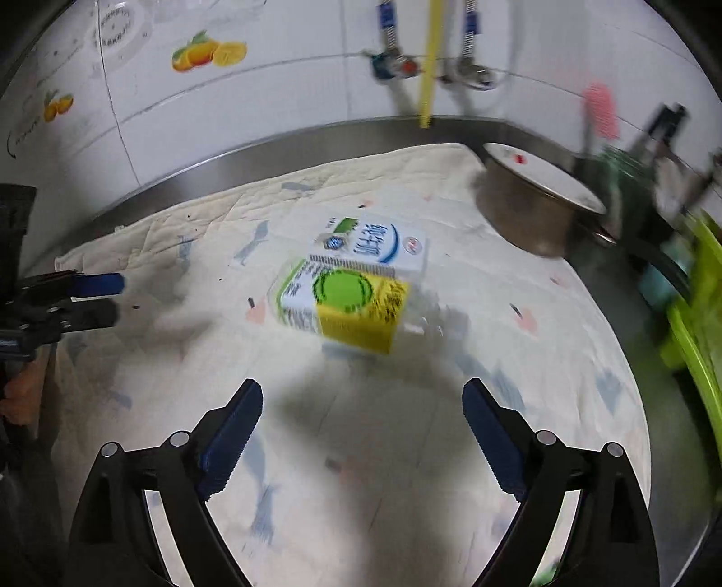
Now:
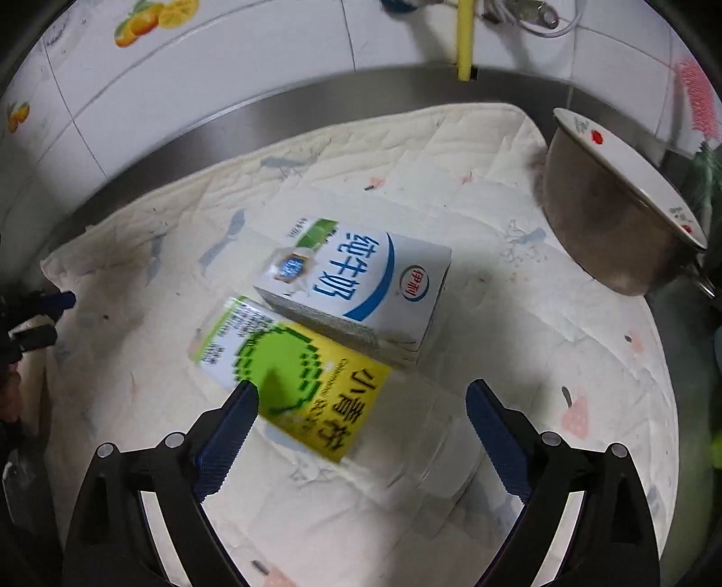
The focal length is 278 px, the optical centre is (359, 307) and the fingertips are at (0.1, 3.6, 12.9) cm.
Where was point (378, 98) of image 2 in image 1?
[366, 142]
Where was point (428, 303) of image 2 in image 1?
[421, 256]
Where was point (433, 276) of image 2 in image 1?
[422, 242]
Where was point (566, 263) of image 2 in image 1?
[501, 241]
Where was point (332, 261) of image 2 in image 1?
[360, 238]
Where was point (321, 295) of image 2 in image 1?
[359, 254]
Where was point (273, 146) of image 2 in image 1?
[292, 174]
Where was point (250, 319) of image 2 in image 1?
[316, 268]
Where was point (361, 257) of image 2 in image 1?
[377, 235]
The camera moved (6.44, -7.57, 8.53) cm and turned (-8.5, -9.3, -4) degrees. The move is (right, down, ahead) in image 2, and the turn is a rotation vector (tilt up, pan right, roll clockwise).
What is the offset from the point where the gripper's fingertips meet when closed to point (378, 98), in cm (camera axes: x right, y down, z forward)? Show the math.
Same point in image 1: (366, 142)
Lens distortion: noticeable, but triangulation still works here
Without the rotation = (366, 142) rotated by (8.5, 9.3, 4) degrees = (430, 78)
Disparity in x = 430 − 378 = 52 px
Pixels from centre = 430 − 359 = 71 px
Depth = (focal length × move right − pixels from centre × move ahead) / disparity = (278 × 6.44 − 71 × 8.53) / 52 = (1790.32 − 605.63) / 52 = 1184.69 / 52 = 22.8 cm
Right of the camera ≈ 1.9 cm
Down from the camera ≈ -21.6 cm
Offset = (right, down, depth) − fingertips = (1.9, -21.6, 22.8) − (0.1, 3.6, 12.9) = (1.8, -25.2, 9.9) cm
Would closing now pinch that exact spot? no
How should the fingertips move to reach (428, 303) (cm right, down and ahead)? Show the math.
Same point in image 1: (421, 256)
Lens distortion: small
Without the rotation = (421, 256) rotated by (8.5, 9.3, 4) degrees = (480, 214)
Disparity in y = 214 − 303 = -89 px
Pixels from centre = 214 − 307 = -93 px
Depth = (focal length × move down − pixels from centre × move ahead) / disparity = (278 × (-7.57) − (-93) × 8.53) / (-89) = (-2104.46 − (-793.29)) / (-89) = -1311.17 / (-89) = 14.7 cm
Right of the camera = (x − centre x) × depth / focal length = (428 − 359) × 14.7 / 278 = 3.6 cm
Down from the camera = (y − centre y) × depth / focal length = (303 − 307) × 14.7 / 278 = -0.2 cm
Offset = (right, down, depth) − fingertips = (3.6, -0.2, 14.7) − (0.1, 3.6, 12.9) = (3.5, -3.8, 1.8) cm
Would closing now pinch that exact spot? no
